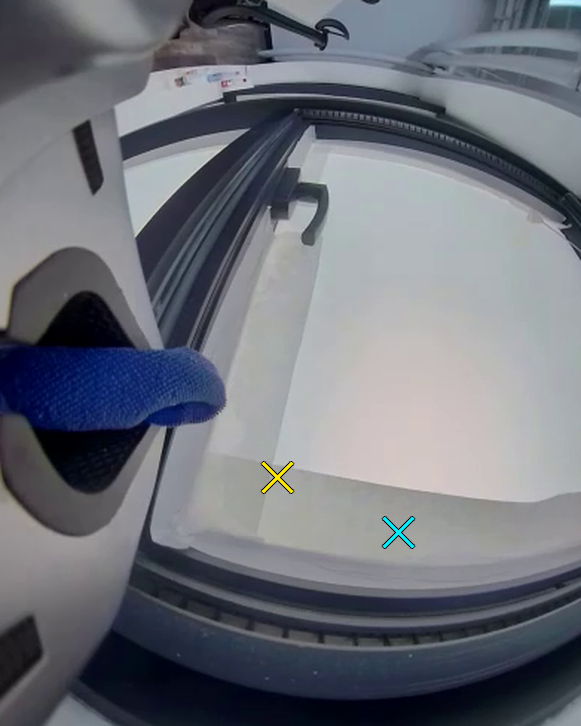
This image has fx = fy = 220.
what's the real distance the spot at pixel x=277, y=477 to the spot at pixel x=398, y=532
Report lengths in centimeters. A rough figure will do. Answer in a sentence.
Measured in 3D, the distance from the spot at pixel x=277, y=477 to the spot at pixel x=398, y=532 is 9cm.
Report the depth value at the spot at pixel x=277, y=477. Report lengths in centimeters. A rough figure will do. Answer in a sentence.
From where the picture was taken, the spot at pixel x=277, y=477 is about 14cm away.
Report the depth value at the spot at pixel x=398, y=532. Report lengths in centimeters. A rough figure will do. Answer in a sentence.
From where the picture was taken, the spot at pixel x=398, y=532 is about 11cm away.
